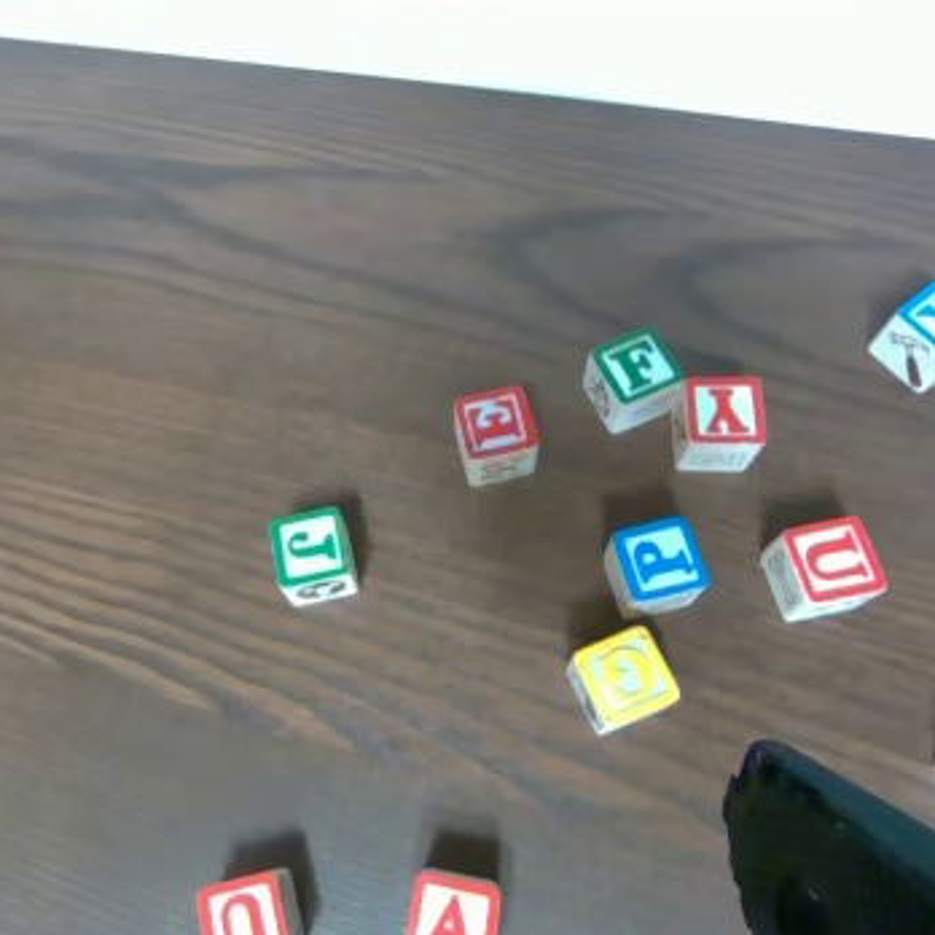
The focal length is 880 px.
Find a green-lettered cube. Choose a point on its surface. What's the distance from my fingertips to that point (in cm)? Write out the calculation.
Where the fingertips would meet: at (333, 793), depth ≈ 9.5 cm
Green-lettered cube: at (310, 536), depth ≈ 36.1 cm
Ahead = object depth - fingertip depth = 36.1 - 9.5 = 26.6 cm
Right of the fingertips ≈ -1.2 cm
Down from the fingertips ≈ -1.2 cm
Straight-line distance = √(ahead² + right² + down²) = √(26.6² + (-1.2)² + (-1.2)²) = 26.7 cm
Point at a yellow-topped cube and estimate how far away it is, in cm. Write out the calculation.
Position in the image: (619, 673)
Opposite edges: (578, 698), (662, 661)
Size in the image = √((662 - 578)² + (698 - 661)²) = 92 px
Physical size ≈ 3.4 cm
Depth = focal length · physical size / size in the image = 880 · 3.4 / 92 = 32.5 cm
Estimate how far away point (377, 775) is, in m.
0.352
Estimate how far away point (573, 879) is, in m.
0.329
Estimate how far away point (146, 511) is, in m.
0.410
